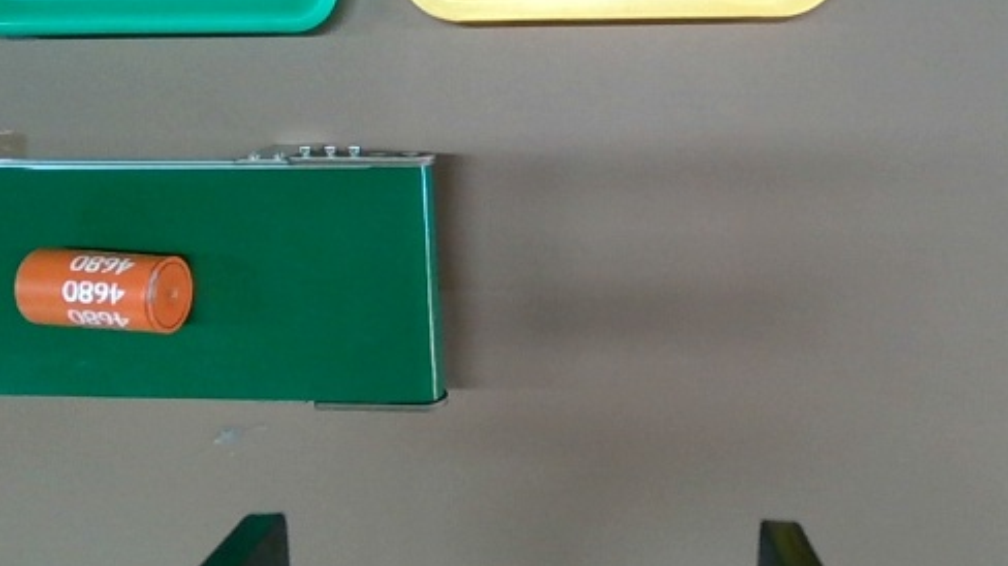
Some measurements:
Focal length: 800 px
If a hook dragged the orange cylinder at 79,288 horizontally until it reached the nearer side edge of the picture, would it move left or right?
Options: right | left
left
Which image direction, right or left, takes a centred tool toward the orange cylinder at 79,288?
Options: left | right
left
